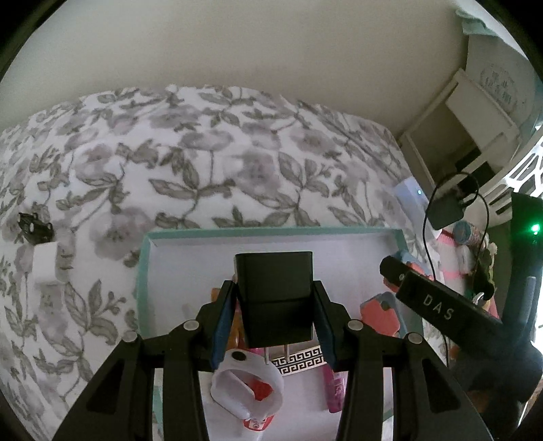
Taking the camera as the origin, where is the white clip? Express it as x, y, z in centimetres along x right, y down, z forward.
(-1.8, 12.5, 13.5)
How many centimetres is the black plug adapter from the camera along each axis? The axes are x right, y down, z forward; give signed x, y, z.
(0.2, 3.3, 10.1)
